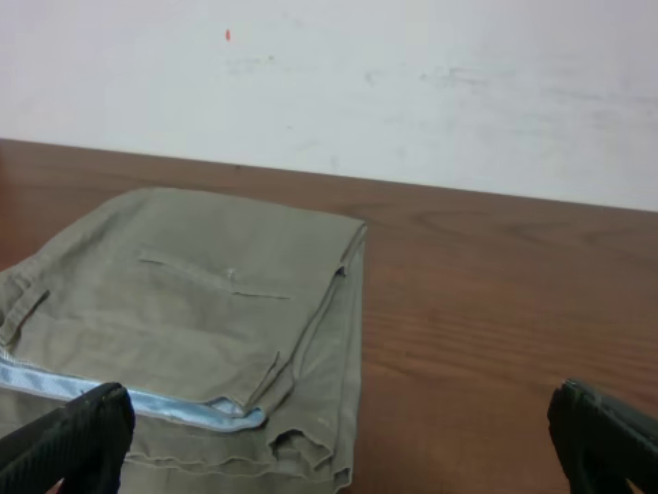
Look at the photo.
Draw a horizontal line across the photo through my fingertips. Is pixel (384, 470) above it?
no

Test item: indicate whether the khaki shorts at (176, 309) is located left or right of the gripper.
left

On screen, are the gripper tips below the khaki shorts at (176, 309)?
yes

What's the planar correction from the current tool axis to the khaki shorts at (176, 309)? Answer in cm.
11.8 cm left and 10.5 cm down

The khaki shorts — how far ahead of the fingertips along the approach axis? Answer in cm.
around 19.2 cm

